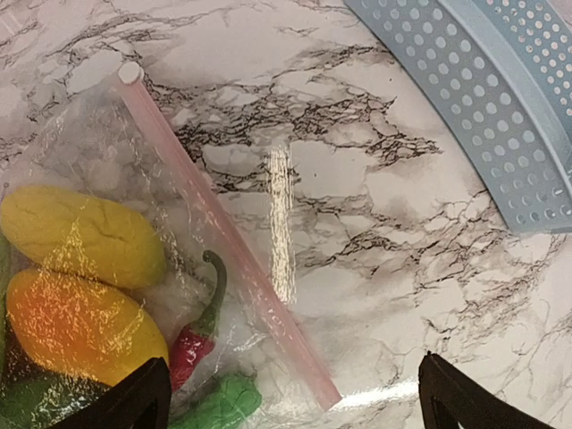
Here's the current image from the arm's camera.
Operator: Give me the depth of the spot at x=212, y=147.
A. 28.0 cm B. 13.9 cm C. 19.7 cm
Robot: C
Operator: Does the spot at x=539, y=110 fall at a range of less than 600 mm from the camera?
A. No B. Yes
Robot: B
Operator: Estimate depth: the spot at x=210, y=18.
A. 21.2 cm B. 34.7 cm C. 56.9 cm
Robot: A
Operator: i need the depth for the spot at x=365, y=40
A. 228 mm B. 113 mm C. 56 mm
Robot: A
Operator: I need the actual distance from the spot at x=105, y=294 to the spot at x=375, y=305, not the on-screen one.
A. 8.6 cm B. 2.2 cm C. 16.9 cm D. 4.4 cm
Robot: C
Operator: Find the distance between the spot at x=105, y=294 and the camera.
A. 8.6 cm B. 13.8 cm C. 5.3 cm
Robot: B
